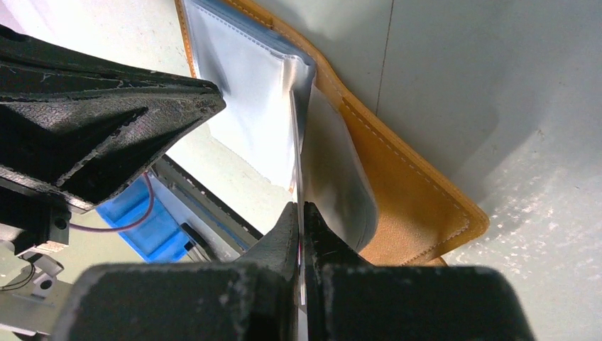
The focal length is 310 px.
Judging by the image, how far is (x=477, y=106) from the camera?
0.08 metres

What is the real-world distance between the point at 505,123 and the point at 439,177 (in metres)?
0.03

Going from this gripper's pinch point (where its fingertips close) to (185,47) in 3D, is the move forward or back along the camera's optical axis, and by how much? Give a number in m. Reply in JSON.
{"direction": "forward", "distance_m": 0.021}

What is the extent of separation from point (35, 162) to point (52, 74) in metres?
0.04

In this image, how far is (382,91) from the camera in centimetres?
10.2

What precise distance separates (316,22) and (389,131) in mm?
45

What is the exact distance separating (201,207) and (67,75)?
331mm

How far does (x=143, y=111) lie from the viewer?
13.5cm

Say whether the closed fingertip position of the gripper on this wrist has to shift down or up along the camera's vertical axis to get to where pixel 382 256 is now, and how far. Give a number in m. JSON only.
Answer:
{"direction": "down", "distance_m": 0.025}

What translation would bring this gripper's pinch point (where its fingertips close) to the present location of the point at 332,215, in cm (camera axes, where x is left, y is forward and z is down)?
(-1.5, 0.1, 0.4)

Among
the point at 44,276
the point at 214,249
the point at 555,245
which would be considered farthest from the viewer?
the point at 44,276

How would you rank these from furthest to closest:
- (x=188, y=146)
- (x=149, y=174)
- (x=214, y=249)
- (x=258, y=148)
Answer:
(x=214, y=249) → (x=149, y=174) → (x=188, y=146) → (x=258, y=148)

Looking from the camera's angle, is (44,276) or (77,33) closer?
(77,33)

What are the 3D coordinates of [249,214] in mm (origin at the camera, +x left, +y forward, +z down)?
(53, 302, 42)

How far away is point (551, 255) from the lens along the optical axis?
0.321ft

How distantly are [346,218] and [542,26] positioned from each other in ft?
0.32

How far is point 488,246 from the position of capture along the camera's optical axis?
114 mm

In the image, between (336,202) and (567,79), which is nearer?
(567,79)

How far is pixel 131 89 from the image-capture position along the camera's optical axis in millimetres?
126

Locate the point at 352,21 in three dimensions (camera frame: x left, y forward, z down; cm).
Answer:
(-1.5, 9.3, -4.6)

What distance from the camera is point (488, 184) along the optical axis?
97mm

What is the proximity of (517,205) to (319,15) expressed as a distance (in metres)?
0.09

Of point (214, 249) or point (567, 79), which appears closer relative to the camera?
point (567, 79)

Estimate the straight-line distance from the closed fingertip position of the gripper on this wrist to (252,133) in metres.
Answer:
0.05

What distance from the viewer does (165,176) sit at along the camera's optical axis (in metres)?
0.46

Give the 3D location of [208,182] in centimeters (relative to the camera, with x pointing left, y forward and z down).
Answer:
(10.4, 33.2, 1.1)

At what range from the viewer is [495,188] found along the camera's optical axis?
3.79 inches
